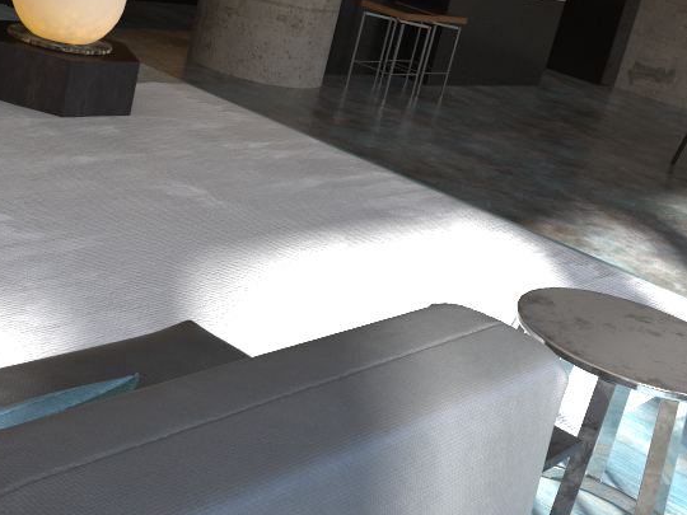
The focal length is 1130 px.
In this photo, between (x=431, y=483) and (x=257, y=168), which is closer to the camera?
(x=431, y=483)

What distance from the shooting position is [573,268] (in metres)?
4.12

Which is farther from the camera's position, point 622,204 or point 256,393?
point 622,204

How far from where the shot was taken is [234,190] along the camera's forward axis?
4013 mm

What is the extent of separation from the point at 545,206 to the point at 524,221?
1.66 ft

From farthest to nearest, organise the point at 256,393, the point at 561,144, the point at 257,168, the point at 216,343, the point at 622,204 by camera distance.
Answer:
the point at 561,144 → the point at 622,204 → the point at 257,168 → the point at 216,343 → the point at 256,393

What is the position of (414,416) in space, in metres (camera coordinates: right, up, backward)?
(0.07, -0.16, -1.12)

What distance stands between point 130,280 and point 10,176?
0.82 metres

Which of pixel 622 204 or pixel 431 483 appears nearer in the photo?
pixel 431 483

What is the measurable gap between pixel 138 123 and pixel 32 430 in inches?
148

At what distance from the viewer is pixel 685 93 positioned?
1271cm

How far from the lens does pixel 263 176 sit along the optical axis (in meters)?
4.29

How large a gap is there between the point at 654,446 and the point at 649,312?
1.37 feet

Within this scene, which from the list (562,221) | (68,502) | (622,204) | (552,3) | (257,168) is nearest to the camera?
(68,502)

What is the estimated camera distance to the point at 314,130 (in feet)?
23.9

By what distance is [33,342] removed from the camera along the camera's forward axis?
2549 mm

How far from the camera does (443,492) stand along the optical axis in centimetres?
114

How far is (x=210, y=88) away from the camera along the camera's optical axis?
774cm

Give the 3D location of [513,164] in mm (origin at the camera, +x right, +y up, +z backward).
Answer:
(1171, 642, -7773)

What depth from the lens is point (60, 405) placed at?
1144 millimetres

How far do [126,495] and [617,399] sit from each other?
1.73 meters

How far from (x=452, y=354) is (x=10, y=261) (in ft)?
6.42

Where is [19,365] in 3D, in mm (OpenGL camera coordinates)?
(-483, -161, -1686)
